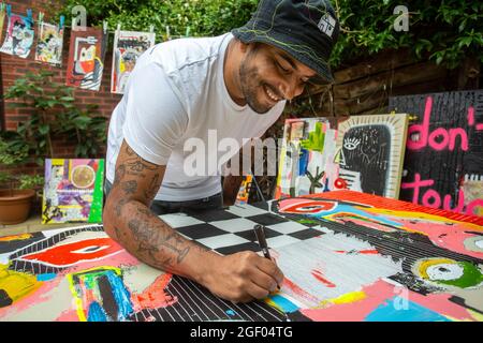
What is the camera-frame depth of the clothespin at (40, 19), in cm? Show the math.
Edge pixels: (41, 11), (40, 27)
Actual span parallel to the image plane ≈ 12.8 cm
Apparent span = √((41 - 40)² + (27 - 11)²) = 16 px
Focal length ≈ 320 px
Distance = focal length × actual span / apparent span = 320 × 12.8 / 16 = 256.0 cm
